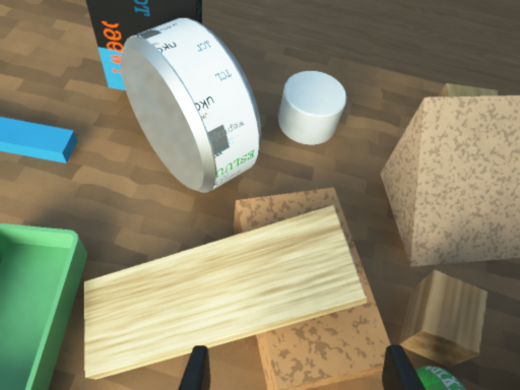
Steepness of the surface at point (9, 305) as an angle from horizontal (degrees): 0
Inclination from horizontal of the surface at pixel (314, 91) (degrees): 0
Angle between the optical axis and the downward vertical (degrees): 33
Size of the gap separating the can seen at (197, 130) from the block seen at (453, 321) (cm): 10.2
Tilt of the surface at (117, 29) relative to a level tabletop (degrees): 90
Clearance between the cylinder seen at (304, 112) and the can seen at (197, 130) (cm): 4.2
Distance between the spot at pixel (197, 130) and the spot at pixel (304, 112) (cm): 8.7
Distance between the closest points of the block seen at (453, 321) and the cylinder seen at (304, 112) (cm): 10.5
